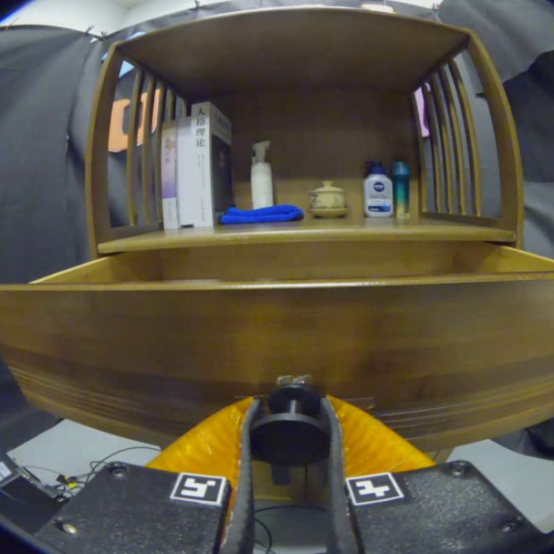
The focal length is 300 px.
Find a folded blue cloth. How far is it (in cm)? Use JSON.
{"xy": [261, 215], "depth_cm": 49.3}
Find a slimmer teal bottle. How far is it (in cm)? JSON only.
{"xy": [401, 189], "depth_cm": 58.8}
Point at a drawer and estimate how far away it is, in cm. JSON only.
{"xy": [306, 331], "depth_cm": 15.0}
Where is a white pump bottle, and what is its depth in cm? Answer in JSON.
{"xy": [261, 176], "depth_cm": 56.6}
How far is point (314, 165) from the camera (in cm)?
60.1
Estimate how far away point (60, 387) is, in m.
0.17
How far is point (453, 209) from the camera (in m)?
0.46
